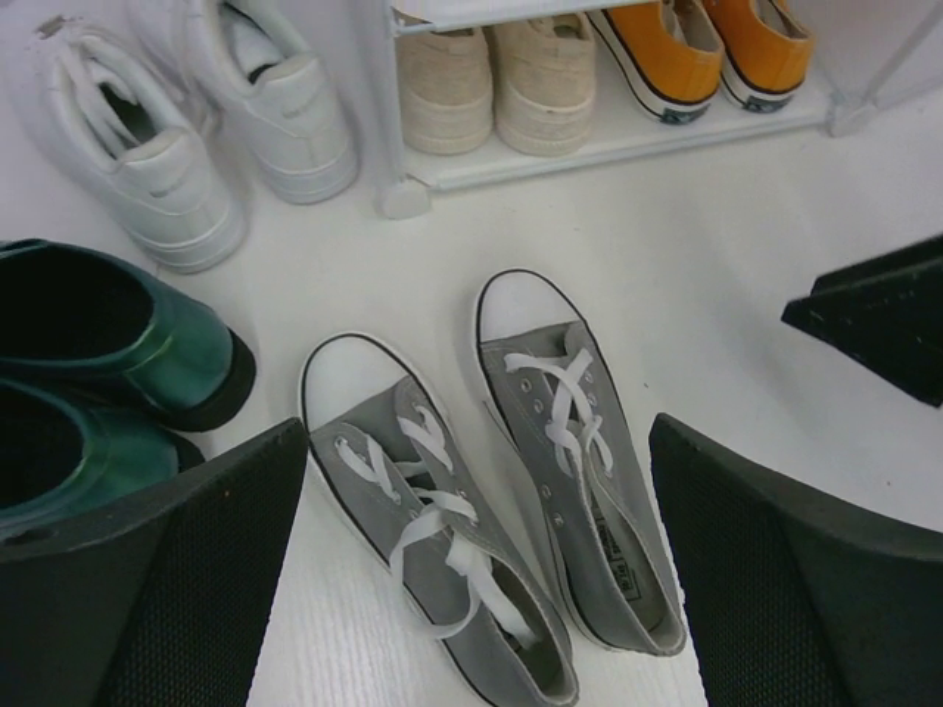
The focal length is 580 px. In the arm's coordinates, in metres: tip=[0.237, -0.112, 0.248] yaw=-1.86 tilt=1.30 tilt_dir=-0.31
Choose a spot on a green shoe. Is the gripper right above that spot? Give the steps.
Green shoe: at (93, 324)
Going straight down, the gripper lands at: (458, 516)
Offset right in the image ≈ -0.220 m
Offset up in the image ≈ 0.114 m
Image right, in the arm's axes = (cos(yaw), sin(yaw)) = (cos(-1.86), sin(-1.86)) = (-0.285, -0.958)
Image up, in the arm's axes = (-sin(yaw), cos(yaw)) = (0.958, -0.285)
Move = offset right × image right + offset up × image up = -0.220 × (-0.285, -0.958) + 0.114 × (0.958, -0.285) = (0.172, 0.178) m
Target = tip + move = (0.237, -0.112) + (0.172, 0.178) = (0.409, 0.066) m
Length of the move = √(0.172² + 0.178²) = 0.248 m
Lined up (within 0.02 m)? 0.248 ≥ 0.02, so no
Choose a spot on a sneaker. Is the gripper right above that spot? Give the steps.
Sneaker: at (233, 47)
Going straight down, the gripper lands at: (458, 516)
Offset right in the image ≈ -0.162 m
Offset up in the image ≈ 0.321 m
Image right, in the arm's axes = (cos(yaw), sin(yaw)) = (cos(-1.86), sin(-1.86)) = (-0.285, -0.958)
Image up, in the arm's axes = (-sin(yaw), cos(yaw)) = (0.958, -0.285)
Move = offset right × image right + offset up × image up = -0.162 × (-0.285, -0.958) + 0.321 × (0.958, -0.285) = (0.354, 0.064) m
Target = tip + move = (0.237, -0.112) + (0.354, 0.064) = (0.591, -0.048) m
Length of the move = √(0.354² + 0.064²) = 0.360 m
Lined up (within 0.02 m)? 0.360 ≥ 0.02, so no
